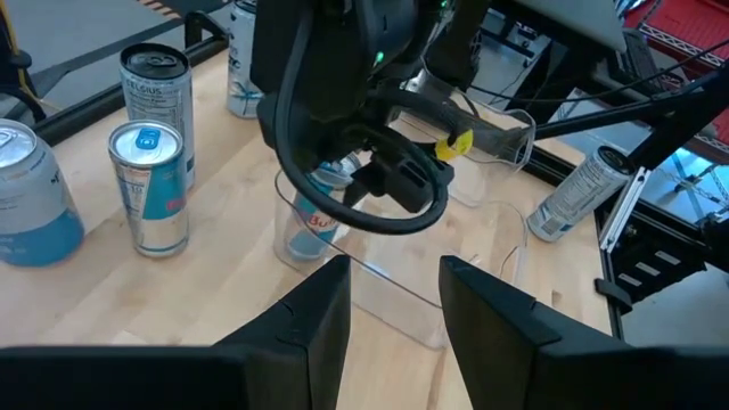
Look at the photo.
The left-right offset of the soda can seen at (41, 227) with respect to the end effector is 27.7 centimeters to the left.
Relative to the gripper, the black-topped can seen at (155, 70) is on the left.
In the gripper's camera frame, the direction toward the black-topped can seen at (155, 70) is up.
